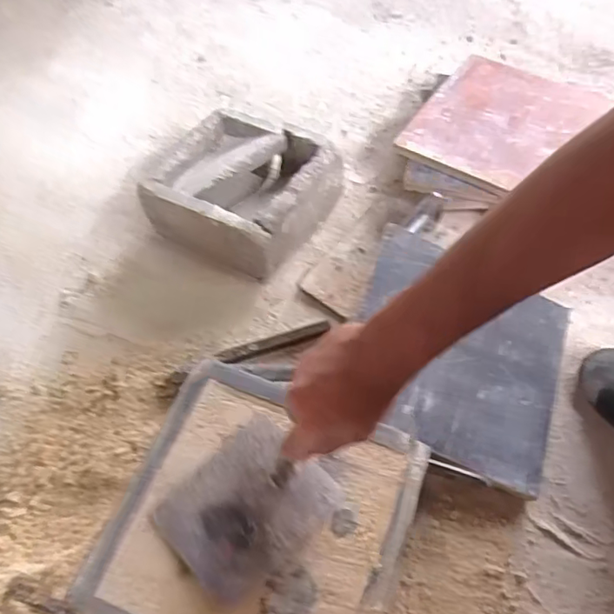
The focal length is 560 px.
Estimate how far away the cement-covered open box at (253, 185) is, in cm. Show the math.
Edges: (171, 150), (320, 225)
Actual size ~ 23.2 cm
Size in the image = sqrt((320 - 171)**2 + (225 - 150)**2) = 167 px
Depth = focal length * actual size / size in the image = 560 * 23.2 / 167 = 77.8 cm
